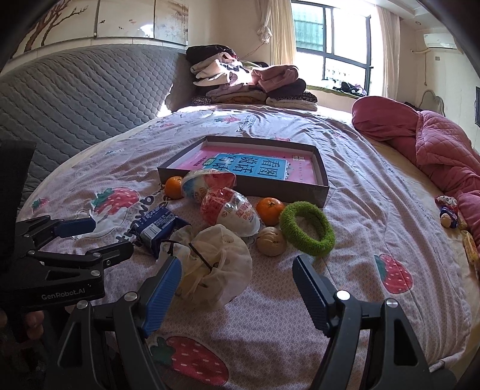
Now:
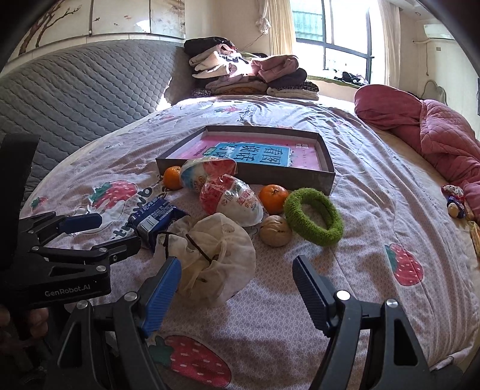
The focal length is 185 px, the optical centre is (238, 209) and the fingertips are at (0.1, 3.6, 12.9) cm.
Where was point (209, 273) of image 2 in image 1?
[210, 279]
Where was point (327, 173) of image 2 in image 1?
[321, 186]
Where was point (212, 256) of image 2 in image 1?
[213, 263]
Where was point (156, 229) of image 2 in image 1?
[159, 237]
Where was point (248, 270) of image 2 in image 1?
[245, 277]
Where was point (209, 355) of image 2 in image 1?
[208, 355]
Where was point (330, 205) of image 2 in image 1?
[323, 217]
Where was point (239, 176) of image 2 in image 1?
[238, 188]
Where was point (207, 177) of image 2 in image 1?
[208, 189]
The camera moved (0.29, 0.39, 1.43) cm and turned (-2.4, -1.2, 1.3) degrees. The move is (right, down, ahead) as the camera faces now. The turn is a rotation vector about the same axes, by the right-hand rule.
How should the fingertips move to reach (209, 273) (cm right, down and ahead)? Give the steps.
Match in image 1: (210, 279)
Lens distortion: small
With the camera's turn undone = (210, 279) rotated by (2.4, 1.2, -1.3) degrees = (216, 271)
Shift in x = 216 − 209 = 7 px, too small to triangulate
Estimated depth ≈ 12.6 cm
Right of the camera ≈ -2.0 cm
Down from the camera ≈ 4.6 cm
Offset = (right, down, depth) − fingertips = (-2.0, 4.6, 12.6) − (0.1, 3.6, 12.9) = (-2.1, 1.0, -0.3) cm
Between the fingers? maybe
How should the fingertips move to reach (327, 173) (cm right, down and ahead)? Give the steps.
Match in image 1: (321, 186)
Lens distortion: too large to triangulate
Estimated depth ≈ 23.5 cm
Right of the camera ≈ 12.5 cm
Down from the camera ≈ -5.2 cm
Offset = (right, down, depth) − fingertips = (12.5, -5.2, 23.5) − (0.1, 3.6, 12.9) = (12.4, -8.8, 10.6) cm
Between the fingers? no
